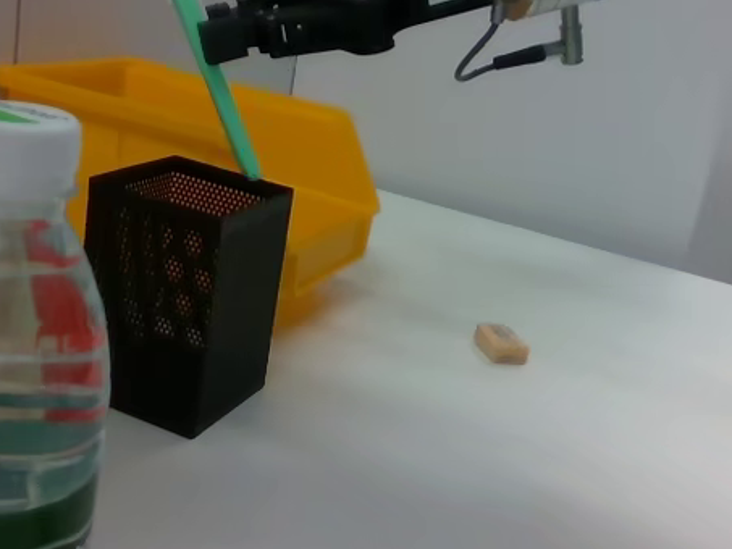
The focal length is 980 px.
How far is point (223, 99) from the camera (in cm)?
48.8
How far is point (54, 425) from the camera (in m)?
0.253
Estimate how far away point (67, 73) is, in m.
0.655
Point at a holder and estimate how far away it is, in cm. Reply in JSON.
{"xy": [191, 289], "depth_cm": 43.7}
